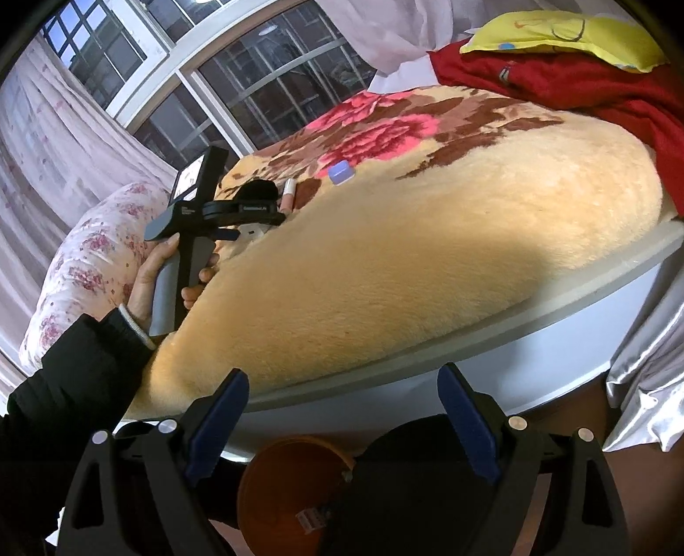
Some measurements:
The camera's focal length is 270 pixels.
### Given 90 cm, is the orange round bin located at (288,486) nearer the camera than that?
yes

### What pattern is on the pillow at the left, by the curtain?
Pink flowers on a pale background

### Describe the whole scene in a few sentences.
A bed with a fuzzy tan cover, decorated with large reddish-pink flowers and brown shapes, stands beside windows with pale curtains. A hand in a dark sleeve holds a black and grey device at the left, while red fabric and a yellow item lie at the top right. Two dark gripper fingers reach in from the bottom, with a round orange-brown container on the floor between them.

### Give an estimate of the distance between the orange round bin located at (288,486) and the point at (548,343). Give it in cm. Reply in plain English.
Just about 49.7 cm.

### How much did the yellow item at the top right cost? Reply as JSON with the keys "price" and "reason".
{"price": null, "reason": "The photo can't show what the item cost."}

